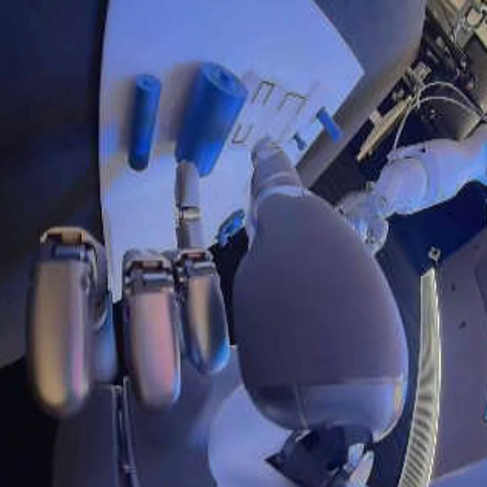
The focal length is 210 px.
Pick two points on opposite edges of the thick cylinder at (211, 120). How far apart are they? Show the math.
True size ≈ 3.5 cm
Edges: (184, 108), (231, 130)
Apparent size = √((231 - 184)² + (130 - 108)²) = 52 px
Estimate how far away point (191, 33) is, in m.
0.10
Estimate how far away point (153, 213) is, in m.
0.21
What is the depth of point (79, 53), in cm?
6.8
